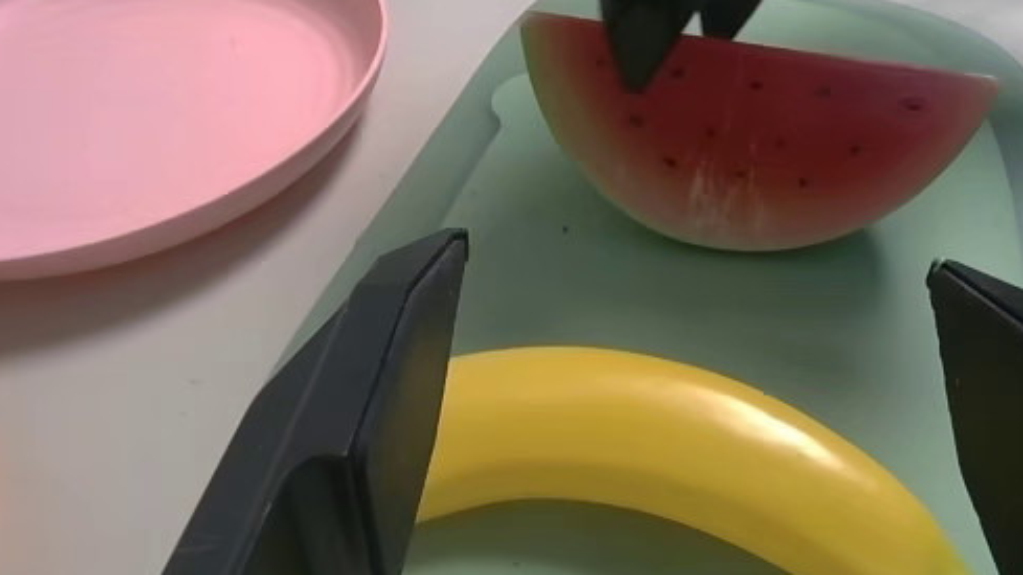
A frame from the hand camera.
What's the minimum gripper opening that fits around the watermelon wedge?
2.3 in
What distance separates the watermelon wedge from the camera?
8.9 in
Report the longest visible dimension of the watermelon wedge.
4.3 in
